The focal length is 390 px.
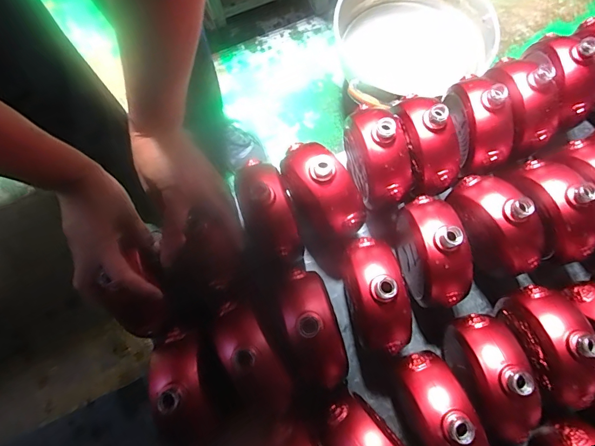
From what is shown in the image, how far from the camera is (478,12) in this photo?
0.786 m

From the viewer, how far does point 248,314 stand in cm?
44.2

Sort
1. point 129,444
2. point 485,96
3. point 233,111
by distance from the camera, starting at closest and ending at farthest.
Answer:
1. point 485,96
2. point 129,444
3. point 233,111

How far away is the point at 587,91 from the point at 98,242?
63.0cm

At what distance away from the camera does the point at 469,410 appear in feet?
1.277

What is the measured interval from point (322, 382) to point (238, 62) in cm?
83.0

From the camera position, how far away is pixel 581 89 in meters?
0.494

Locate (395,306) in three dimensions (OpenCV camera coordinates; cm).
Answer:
(10.8, 9.2, 41.8)

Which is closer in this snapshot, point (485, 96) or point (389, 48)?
point (485, 96)

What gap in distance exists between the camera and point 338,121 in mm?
938

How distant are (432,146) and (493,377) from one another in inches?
11.09

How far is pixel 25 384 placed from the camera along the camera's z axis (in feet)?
2.651

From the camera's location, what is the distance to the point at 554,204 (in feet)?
1.479

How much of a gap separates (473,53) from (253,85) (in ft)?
1.708

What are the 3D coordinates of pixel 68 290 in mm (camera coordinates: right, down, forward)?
(-476, 142, 860)

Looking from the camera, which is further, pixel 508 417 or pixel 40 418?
pixel 40 418

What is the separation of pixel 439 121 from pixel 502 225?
147mm

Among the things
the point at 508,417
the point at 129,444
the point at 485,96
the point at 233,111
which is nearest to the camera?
the point at 508,417

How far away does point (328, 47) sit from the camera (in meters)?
1.007

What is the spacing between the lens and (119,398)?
77.5cm

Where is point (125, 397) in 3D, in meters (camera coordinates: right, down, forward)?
(-0.324, 0.333, 0.774)

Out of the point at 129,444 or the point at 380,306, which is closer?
the point at 380,306

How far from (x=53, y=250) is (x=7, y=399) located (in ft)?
0.974
